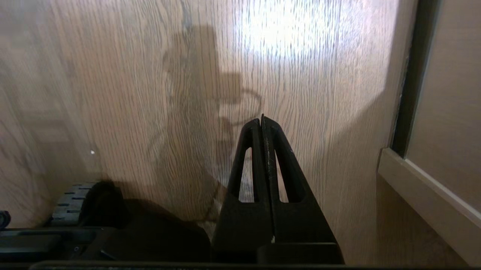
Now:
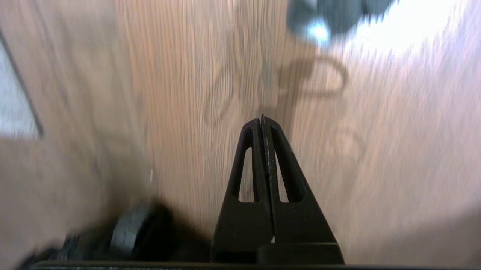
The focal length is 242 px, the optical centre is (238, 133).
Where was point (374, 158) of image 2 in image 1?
[286, 81]
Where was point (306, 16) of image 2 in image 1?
out of view
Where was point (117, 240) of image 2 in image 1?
[60, 217]
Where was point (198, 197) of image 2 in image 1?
[144, 164]
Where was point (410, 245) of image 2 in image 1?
[335, 158]
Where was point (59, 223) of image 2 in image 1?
out of view
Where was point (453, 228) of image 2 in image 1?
[358, 130]
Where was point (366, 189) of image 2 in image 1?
[288, 112]
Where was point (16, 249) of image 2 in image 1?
out of view
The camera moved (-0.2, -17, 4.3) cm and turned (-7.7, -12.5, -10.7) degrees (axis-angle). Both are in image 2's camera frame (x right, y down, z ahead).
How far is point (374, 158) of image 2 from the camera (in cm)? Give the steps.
Match in image 1: (286, 81)
Lens distortion: small
With the camera's turn undone = (286, 81) rotated by (7.7, 12.5, 10.7) degrees = (361, 57)
Shift in y = 57 − 158 = -101 px
Pixels from centre = 57 − 133 = -76 px
Depth = (focal length × move down − pixels from centre × move ahead) / shift = (242 × (-17) − (-76) × 4.3) / (-101) = (-4114 − (-326.8)) / (-101) = -3787.2 / (-101) = 37.5 cm
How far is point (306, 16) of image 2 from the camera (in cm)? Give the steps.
Match in image 1: out of view, so can't triangulate
Estimated depth ≈ 30.2 cm
